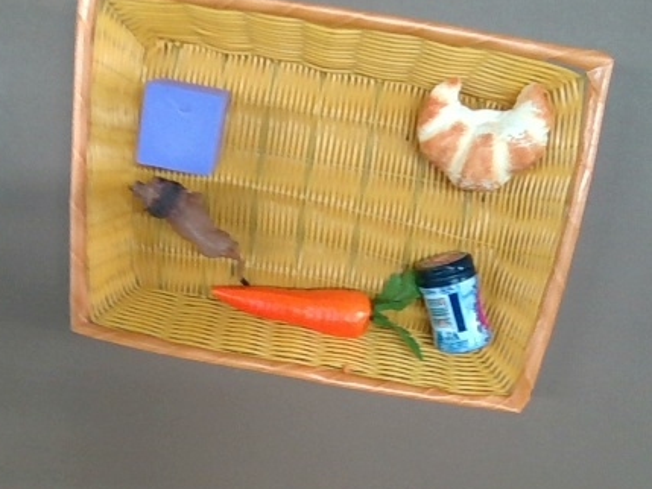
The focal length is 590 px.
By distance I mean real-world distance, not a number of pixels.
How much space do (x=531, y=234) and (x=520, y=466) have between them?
9.23 inches

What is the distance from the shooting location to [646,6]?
507mm

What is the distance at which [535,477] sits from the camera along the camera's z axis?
1.885 ft

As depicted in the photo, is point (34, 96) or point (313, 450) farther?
point (313, 450)

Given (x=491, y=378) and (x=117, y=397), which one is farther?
(x=117, y=397)

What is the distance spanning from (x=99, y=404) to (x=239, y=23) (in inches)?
14.85

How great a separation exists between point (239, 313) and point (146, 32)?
0.816ft

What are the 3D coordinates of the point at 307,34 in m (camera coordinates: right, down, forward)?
(-0.015, -0.158, 0.458)

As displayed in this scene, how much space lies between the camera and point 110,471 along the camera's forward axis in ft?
1.870

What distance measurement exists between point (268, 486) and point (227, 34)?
424 mm

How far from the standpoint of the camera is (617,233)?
536 mm

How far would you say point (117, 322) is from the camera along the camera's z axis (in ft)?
1.605

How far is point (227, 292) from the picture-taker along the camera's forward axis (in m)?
0.524

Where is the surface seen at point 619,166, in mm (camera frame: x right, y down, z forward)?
(247, -65, 527)

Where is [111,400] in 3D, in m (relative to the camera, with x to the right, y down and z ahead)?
(-0.213, 0.154, 0.557)

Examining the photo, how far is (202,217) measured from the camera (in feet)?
1.585

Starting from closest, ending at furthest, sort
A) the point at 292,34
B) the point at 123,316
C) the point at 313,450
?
1. the point at 292,34
2. the point at 123,316
3. the point at 313,450

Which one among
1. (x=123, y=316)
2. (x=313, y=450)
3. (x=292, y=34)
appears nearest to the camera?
(x=292, y=34)

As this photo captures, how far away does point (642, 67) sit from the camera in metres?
0.514

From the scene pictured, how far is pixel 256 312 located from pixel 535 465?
0.311 meters

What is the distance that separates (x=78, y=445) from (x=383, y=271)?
0.354 m

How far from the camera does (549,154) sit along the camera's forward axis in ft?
1.604

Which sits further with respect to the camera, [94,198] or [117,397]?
[117,397]
